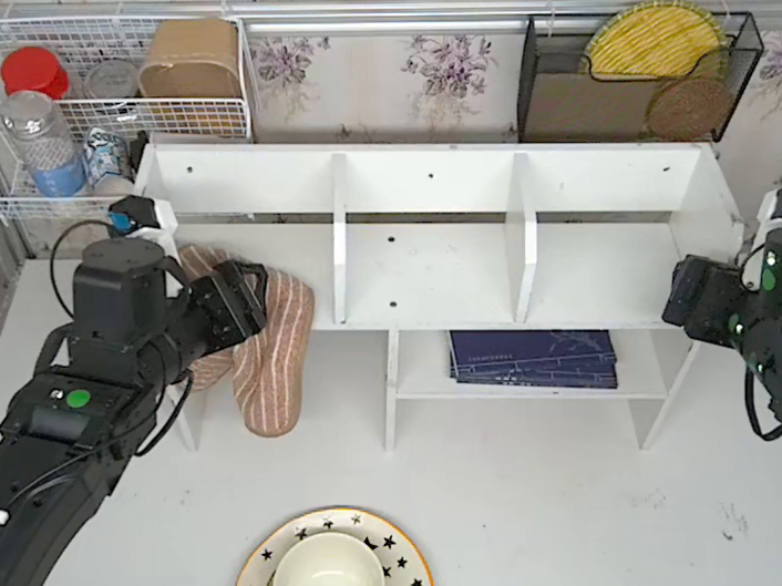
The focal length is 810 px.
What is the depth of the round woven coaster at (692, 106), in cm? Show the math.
Real span ≈ 10.0 cm
Endpoints: (651, 106), (733, 106)
Apparent span = 733 - 651 = 82 px
Depth = focal length * real span / apparent span = 810 * 10.0 / 82 = 98.8 cm
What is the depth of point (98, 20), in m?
0.939
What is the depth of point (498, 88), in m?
1.062
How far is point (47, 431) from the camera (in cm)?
51.9
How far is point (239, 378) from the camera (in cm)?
81.5
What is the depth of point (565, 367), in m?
0.920
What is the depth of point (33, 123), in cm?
85.7
